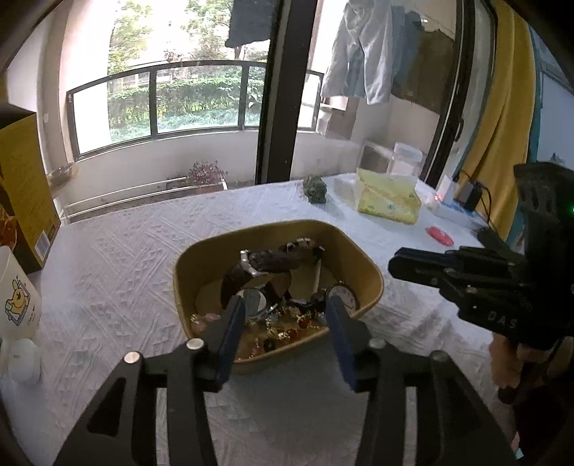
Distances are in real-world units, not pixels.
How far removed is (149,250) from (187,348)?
0.716 ft

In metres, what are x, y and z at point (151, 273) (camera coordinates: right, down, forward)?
(-0.150, 0.032, 0.216)

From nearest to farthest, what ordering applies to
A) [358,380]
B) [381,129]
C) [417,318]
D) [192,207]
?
[358,380] < [417,318] < [192,207] < [381,129]

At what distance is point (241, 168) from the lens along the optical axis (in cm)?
185.3

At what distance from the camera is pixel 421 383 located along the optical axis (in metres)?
0.060

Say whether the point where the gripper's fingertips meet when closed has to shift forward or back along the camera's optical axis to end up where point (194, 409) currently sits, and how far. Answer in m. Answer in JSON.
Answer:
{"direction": "back", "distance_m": 0.084}

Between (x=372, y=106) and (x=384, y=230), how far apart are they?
2.198 metres

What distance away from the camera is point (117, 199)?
146.3 centimetres

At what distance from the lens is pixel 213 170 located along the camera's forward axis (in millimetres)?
1518

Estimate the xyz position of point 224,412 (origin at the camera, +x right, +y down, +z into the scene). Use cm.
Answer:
(-4.5, 12.7, 12.8)

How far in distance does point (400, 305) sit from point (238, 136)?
1796 millimetres

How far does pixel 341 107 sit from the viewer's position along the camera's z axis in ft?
5.944

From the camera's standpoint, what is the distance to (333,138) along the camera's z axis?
6.541 feet

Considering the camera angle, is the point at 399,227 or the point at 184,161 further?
the point at 184,161

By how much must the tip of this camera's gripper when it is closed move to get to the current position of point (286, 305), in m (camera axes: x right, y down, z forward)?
(0.003, 0.020, 0.063)

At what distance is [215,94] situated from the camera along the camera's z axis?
4.725ft

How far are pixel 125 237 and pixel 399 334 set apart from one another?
0.362 metres

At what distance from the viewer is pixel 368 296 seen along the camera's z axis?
192 mm

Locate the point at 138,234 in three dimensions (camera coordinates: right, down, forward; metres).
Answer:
(-0.203, -0.016, 0.261)

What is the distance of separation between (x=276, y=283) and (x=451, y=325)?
224 millimetres

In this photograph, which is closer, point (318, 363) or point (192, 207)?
point (318, 363)

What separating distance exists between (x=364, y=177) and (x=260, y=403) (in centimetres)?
36.8

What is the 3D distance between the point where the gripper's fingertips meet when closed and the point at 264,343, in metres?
0.062

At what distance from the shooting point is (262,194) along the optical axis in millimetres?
375

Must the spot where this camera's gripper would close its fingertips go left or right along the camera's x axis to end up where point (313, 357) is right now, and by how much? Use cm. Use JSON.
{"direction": "right", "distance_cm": 2.6}

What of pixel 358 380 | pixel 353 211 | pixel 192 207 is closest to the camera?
pixel 358 380

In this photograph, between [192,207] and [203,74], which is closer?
[192,207]
